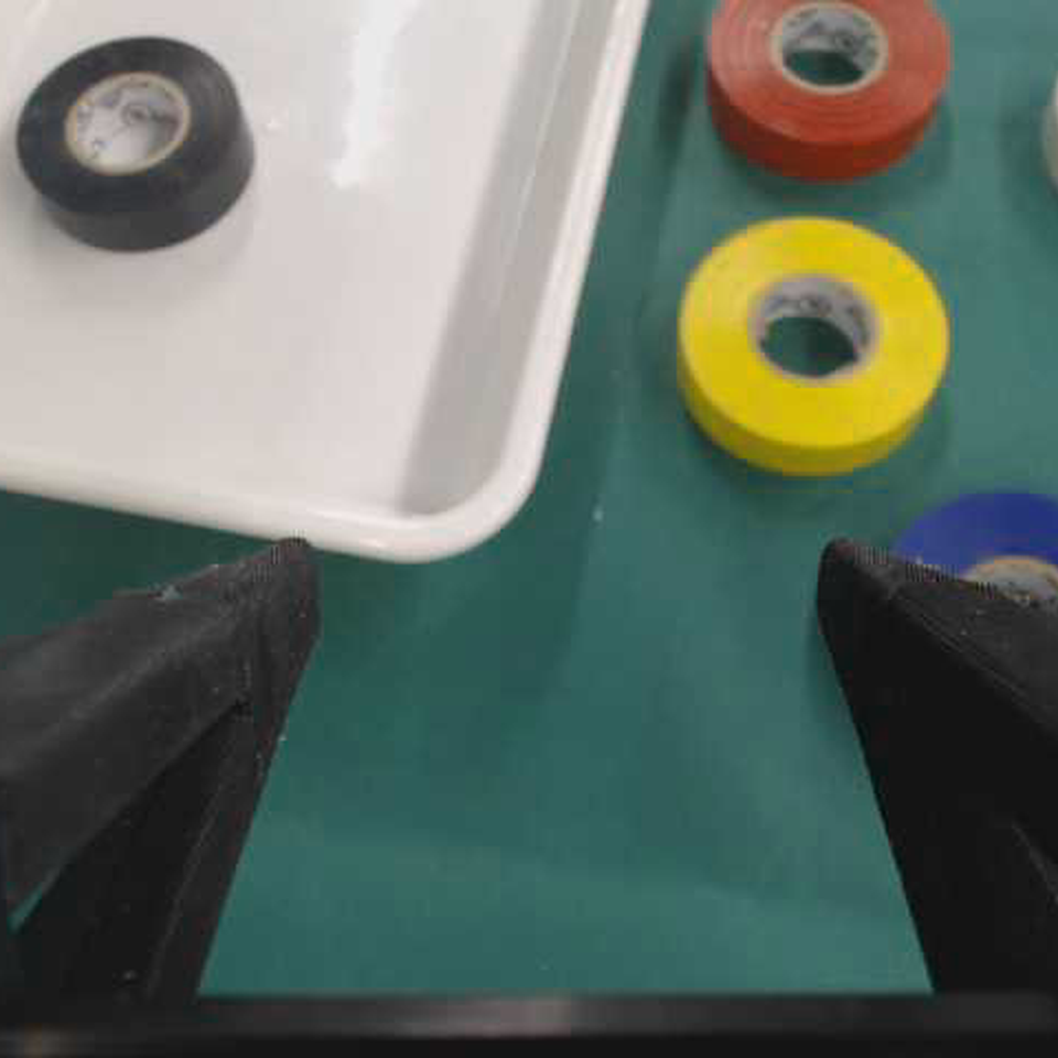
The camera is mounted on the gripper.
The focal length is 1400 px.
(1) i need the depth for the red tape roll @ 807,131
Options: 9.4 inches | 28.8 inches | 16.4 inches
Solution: 16.4 inches
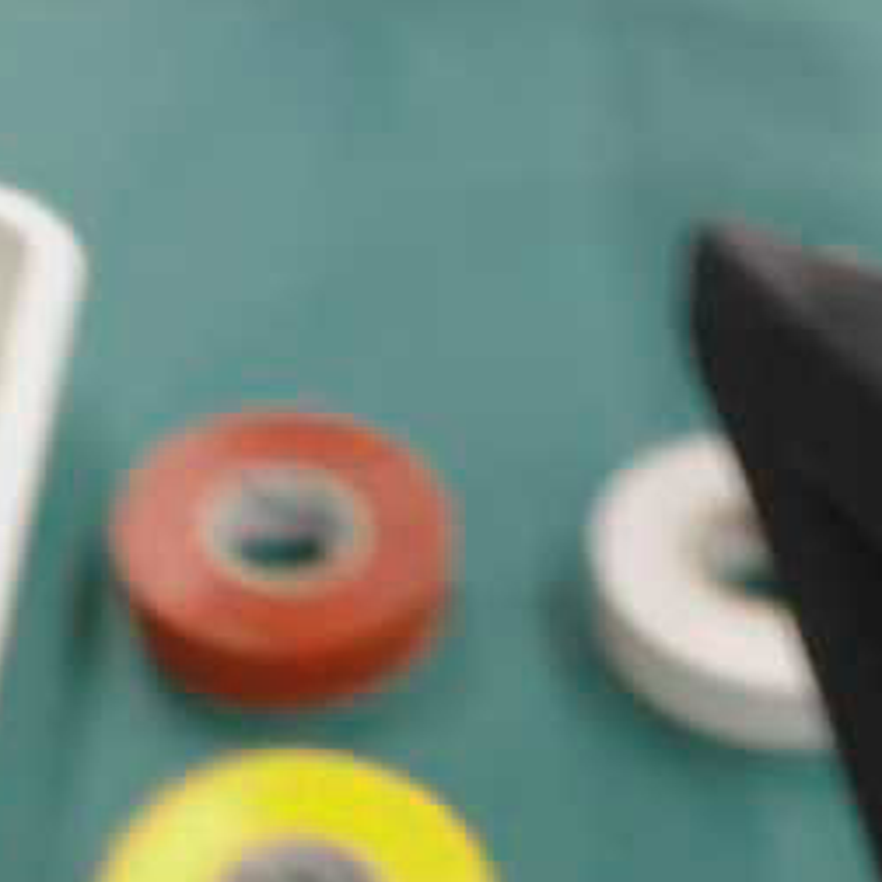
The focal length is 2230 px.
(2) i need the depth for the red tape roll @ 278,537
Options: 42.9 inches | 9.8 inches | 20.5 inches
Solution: 20.5 inches
